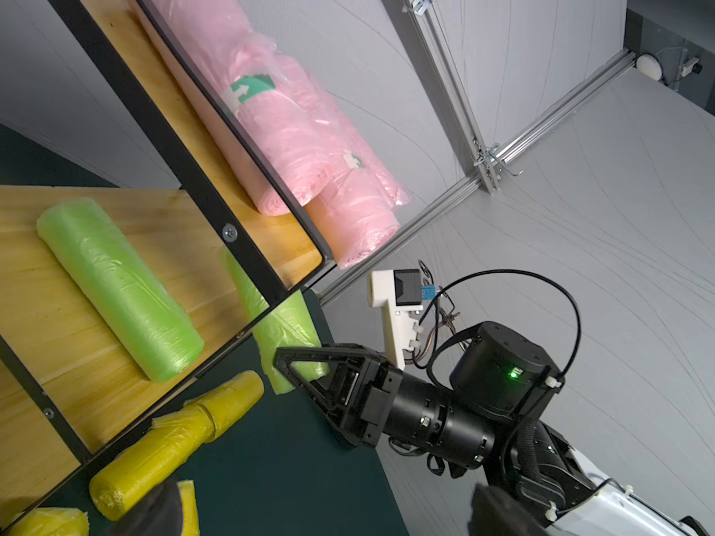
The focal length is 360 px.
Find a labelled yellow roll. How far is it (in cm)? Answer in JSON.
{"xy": [229, 401], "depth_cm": 51.3}
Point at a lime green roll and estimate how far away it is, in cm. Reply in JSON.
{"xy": [120, 284], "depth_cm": 26.2}
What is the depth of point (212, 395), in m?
0.51
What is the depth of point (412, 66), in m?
0.67
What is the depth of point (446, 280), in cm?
94.4
